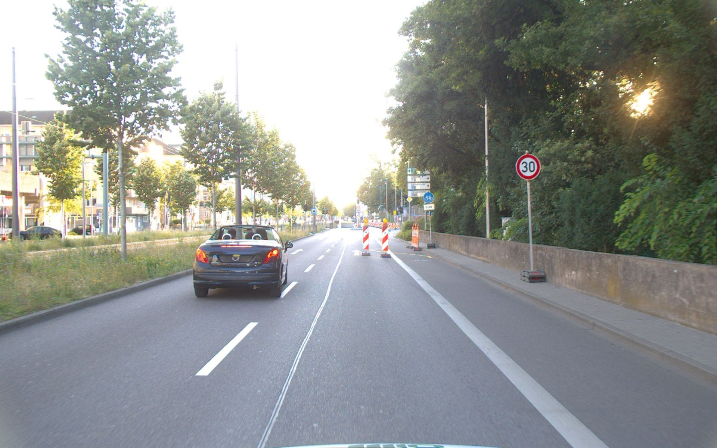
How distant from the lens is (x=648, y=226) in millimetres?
9929

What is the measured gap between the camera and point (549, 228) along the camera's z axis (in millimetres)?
17206

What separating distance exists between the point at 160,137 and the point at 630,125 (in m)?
11.5

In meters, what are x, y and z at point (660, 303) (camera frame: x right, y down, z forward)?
(4.41, 1.18, 8.99)

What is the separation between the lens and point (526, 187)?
665 inches

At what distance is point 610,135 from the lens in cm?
1495

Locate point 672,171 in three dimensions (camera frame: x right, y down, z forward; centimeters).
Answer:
(507, -76, 994)

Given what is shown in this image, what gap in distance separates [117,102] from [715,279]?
43.5ft

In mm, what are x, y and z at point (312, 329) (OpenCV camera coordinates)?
(-743, 1473, 8555)

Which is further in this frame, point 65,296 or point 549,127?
point 549,127

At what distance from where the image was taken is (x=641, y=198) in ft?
39.3

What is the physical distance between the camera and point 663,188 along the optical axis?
9.86 meters

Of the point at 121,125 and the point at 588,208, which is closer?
the point at 588,208

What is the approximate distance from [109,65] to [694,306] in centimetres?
1400

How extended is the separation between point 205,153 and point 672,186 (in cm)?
2000

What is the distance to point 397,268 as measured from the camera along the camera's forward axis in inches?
762

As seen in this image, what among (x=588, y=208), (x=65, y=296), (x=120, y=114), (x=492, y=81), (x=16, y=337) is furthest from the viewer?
(x=492, y=81)

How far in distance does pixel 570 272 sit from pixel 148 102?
10.6m

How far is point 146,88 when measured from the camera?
15.0 m

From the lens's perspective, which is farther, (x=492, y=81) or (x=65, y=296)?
(x=492, y=81)

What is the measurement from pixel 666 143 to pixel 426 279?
6854mm

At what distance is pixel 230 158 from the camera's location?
25.2m

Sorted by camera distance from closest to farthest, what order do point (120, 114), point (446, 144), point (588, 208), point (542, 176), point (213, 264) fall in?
point (213, 264) < point (588, 208) < point (120, 114) < point (542, 176) < point (446, 144)
